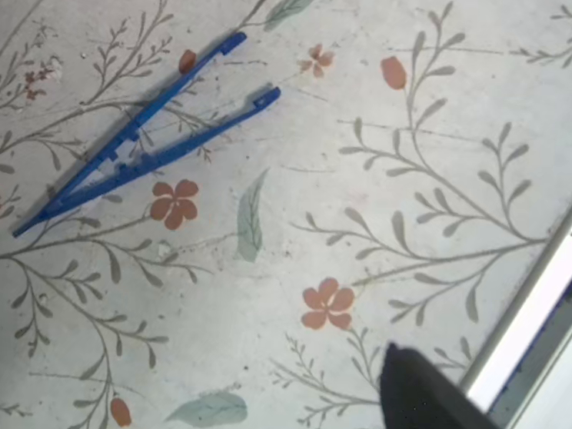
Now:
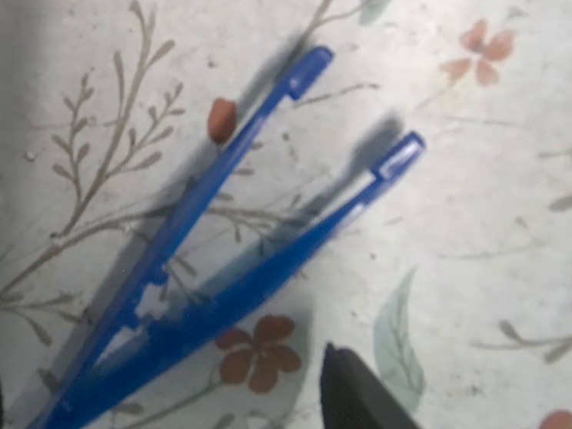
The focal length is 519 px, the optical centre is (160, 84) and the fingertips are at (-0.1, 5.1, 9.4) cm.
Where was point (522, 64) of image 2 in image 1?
[335, 70]
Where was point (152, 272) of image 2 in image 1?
[129, 133]
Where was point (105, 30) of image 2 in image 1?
[141, 0]
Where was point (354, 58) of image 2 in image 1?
[258, 46]
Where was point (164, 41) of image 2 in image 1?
[168, 13]
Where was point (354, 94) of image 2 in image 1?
[254, 65]
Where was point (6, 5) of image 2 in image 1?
out of view
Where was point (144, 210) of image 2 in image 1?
[134, 100]
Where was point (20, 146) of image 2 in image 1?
[79, 48]
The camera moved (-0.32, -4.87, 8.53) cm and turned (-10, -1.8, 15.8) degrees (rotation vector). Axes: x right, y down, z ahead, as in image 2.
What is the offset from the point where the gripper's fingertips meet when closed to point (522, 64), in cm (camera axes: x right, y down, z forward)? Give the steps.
In image 1: (335, 70)
Lens distortion: small
Corrected for the turn = (335, 70) rotated by (10, 1.8, -15.8) degrees = (335, -73)
Disparity in x = 335 - 522 = -187 px
Pixels from centre = 335 - 160 = 175 px
Depth = (focal length × move right - pixels from centre × move ahead) / disparity = (519 × (-0.32) - 175 × 8.53) / (-187) = (-166.08 - 1492.75) / (-187) = -1658.83 / (-187) = 8.9 cm
Right of the camera = (x - centre x) × depth / focal length = (522 - 160) × 8.9 / 519 = 6.2 cm
Down from the camera = (y - centre y) × depth / focal length = (64 - 84) × 8.9 / 519 = -0.3 cm
Offset = (right, down, depth) - fingertips = (6.2, -0.3, 8.9) - (-0.1, 5.1, 9.4) = (6.3, -5.4, -0.5) cm
Is that point where the fingertips would close? no
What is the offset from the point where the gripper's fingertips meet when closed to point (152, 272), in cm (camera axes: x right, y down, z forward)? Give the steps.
In image 1: (129, 133)
Lens distortion: small
Corrected for the turn = (129, 133) rotated by (10, 1.8, -15.8) degrees = (147, 48)
Disparity in y = 48 - 272 = -224 px
Pixels from centre = 48 - 84 = -36 px
Depth = (focal length × move down - pixels from centre × move ahead) / disparity = (519 × (-4.87) - (-36) × 8.53) / (-224) = (-2527.53 - (-307.08)) / (-224) = -2220.45 / (-224) = 9.9 cm
Right of the camera ≈ -0.2 cm
Down from the camera ≈ 3.4 cm
Offset = (right, down, depth) - fingertips = (-0.2, 3.4, 9.9) - (-0.1, 5.1, 9.4) = (-0.1, -1.7, 0.5) cm
Is that point where the fingertips would close? maybe
